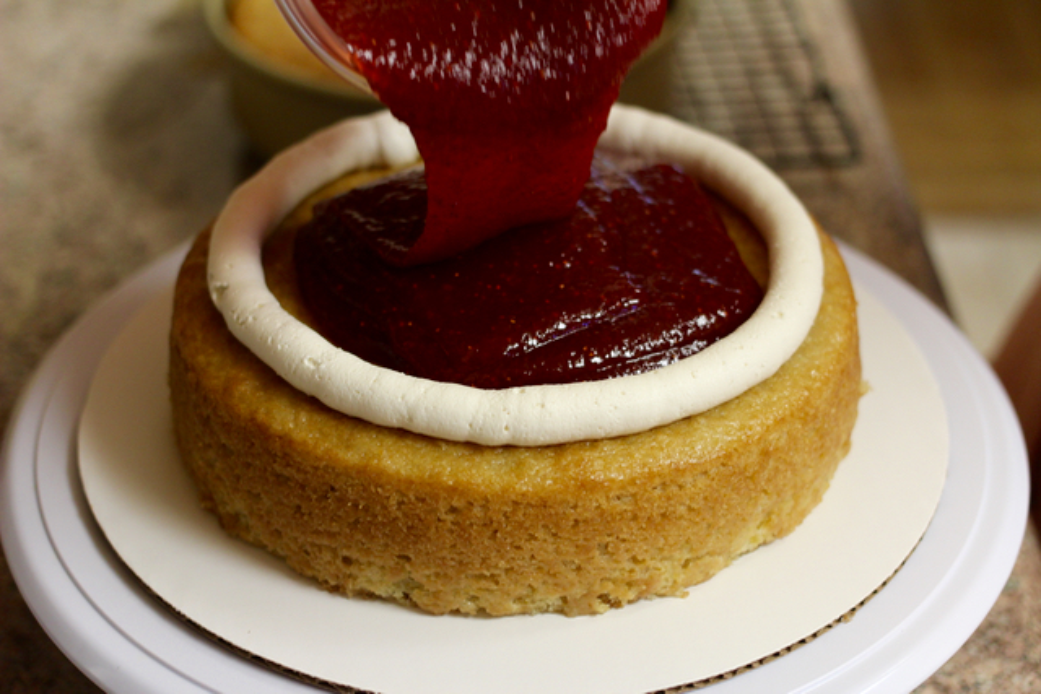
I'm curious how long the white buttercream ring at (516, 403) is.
~18.1 cm.

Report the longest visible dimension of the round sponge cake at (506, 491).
~18.9 cm.

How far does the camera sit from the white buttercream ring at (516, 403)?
~45.6 cm.

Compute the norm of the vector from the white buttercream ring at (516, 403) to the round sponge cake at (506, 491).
~2.5 cm.

